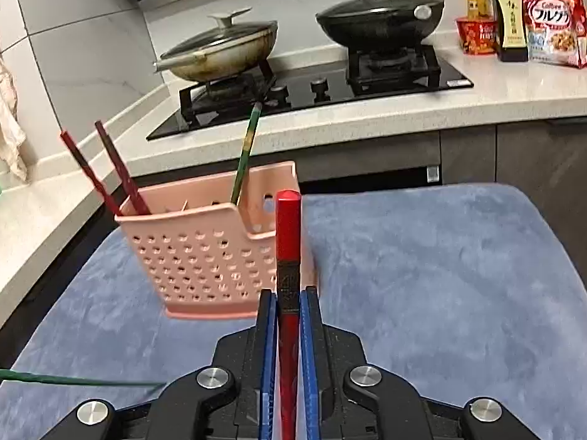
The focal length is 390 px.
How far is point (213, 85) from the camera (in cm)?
101.1
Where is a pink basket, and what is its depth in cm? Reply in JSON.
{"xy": [209, 259], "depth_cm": 38.1}
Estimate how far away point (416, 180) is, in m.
0.76
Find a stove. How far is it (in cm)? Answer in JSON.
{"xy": [369, 74], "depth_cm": 88.8}
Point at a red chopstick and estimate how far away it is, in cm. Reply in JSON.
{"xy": [69, 143], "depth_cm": 31.9}
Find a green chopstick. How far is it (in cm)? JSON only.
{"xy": [244, 162], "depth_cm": 35.5}
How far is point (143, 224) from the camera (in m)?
0.36
